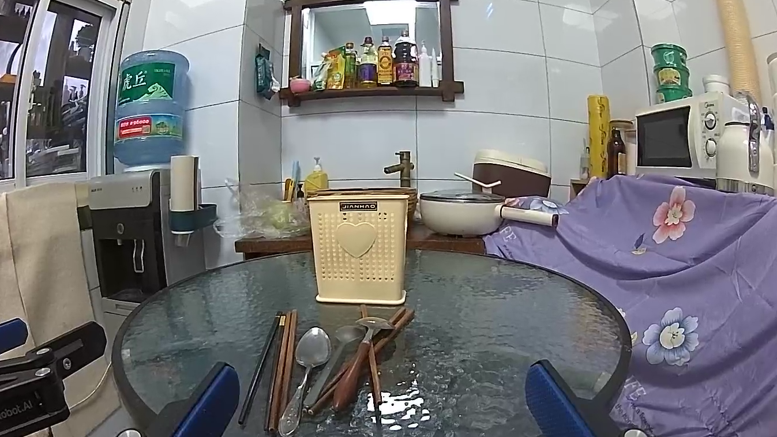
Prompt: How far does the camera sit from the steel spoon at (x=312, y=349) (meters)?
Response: 0.350 meters

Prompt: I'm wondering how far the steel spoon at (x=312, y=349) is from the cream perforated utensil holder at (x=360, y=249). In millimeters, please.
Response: 190 millimeters

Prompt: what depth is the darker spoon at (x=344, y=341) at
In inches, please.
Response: 15.1 inches

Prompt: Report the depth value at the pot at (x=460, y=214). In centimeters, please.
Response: 103.1 centimeters

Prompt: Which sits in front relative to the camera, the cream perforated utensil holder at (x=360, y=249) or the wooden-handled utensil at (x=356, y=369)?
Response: the wooden-handled utensil

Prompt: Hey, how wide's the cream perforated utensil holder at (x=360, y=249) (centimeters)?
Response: 13.2 centimeters

